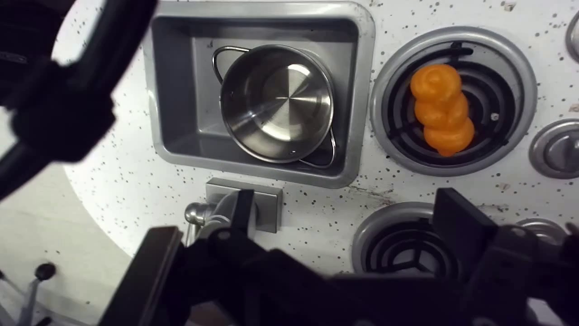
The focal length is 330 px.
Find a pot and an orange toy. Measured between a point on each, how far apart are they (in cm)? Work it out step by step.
Pot: pixel (276, 98), depth ≈ 38.1 cm
Orange toy: pixel (441, 107), depth ≈ 26.5 cm
Offset in the image plane ≈ 13.9 cm
Depth offset = 38.1 - 26.5 = 11.6 cm
Distance = √(offset in the image plane² + depth offset²) = √(13.9² + 11.6²) = 18.1 cm
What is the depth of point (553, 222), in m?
0.305
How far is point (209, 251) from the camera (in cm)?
11.1
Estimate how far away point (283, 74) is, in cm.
36.8
